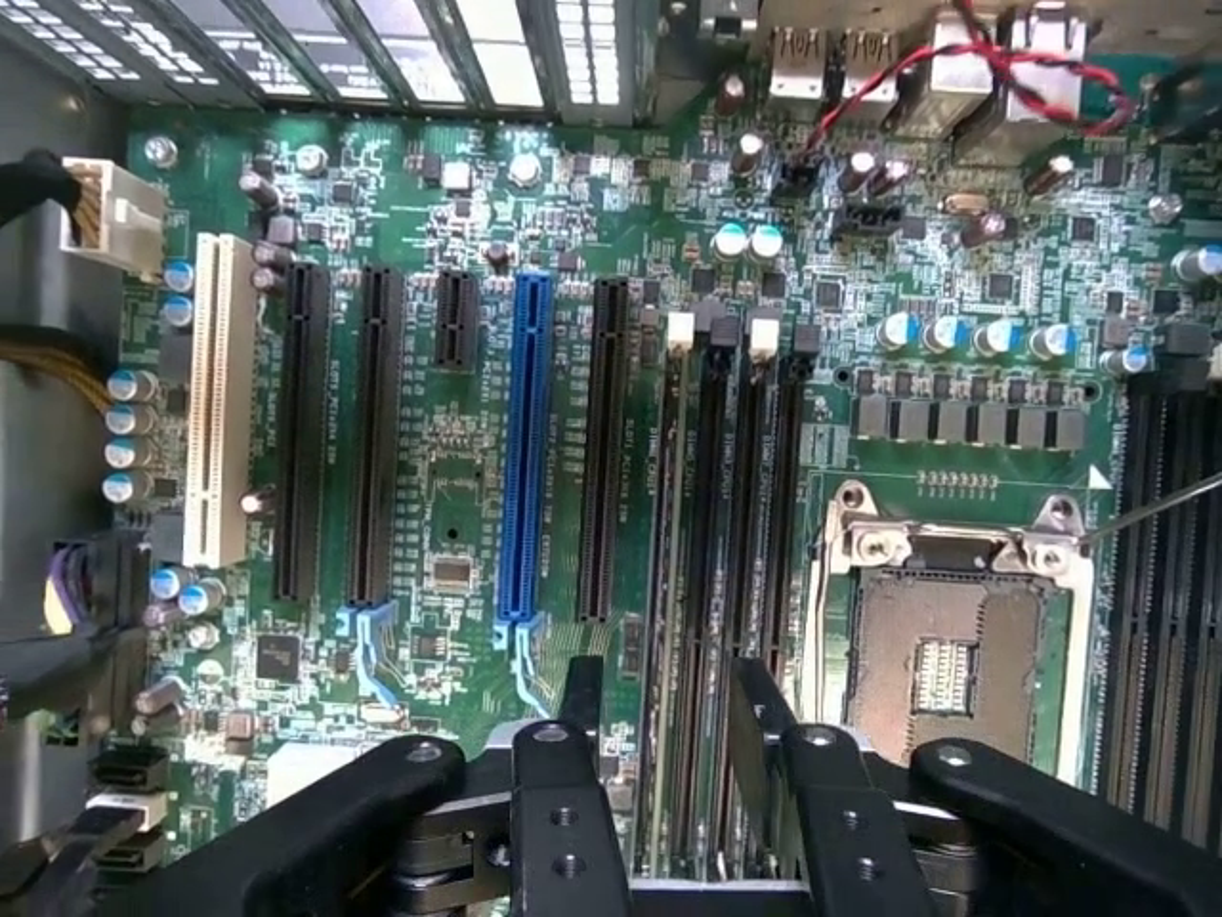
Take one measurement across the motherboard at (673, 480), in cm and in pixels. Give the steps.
True size ≈ 26.5 cm
Opposite edges: (126, 456), (1116, 500)
Size in the image = √((1116 - 126)² + (500 - 456)²) = 991 px
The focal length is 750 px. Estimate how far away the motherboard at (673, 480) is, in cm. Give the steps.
Distance = focal length × true size / size in the image = 750 × 26.5 / 991 = 20.1 cm
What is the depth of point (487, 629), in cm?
20.6
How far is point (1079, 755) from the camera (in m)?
0.20
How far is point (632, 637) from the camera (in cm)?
20.5
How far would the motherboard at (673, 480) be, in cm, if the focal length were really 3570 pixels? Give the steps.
Distance = focal length × true size / size in the image = 3570 × 26.5 / 991 = 95.5 cm
